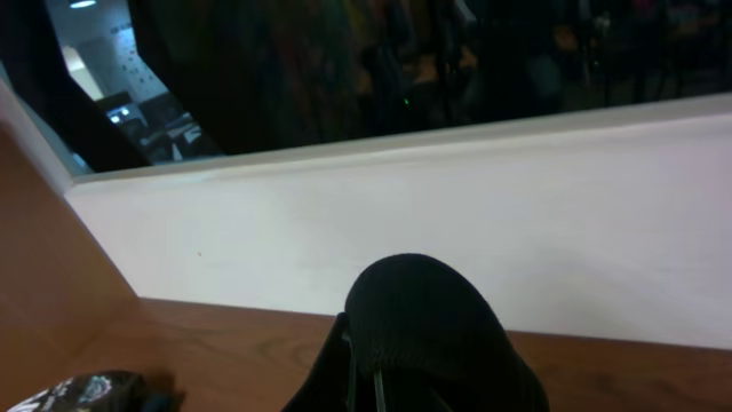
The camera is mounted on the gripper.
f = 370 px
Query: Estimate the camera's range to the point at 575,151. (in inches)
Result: 18.8
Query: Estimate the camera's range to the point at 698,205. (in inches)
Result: 18.1
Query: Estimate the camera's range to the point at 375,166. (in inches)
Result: 23.4
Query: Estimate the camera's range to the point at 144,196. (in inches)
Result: 33.2
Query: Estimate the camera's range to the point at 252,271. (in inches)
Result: 33.0
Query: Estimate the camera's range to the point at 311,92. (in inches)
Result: 30.8
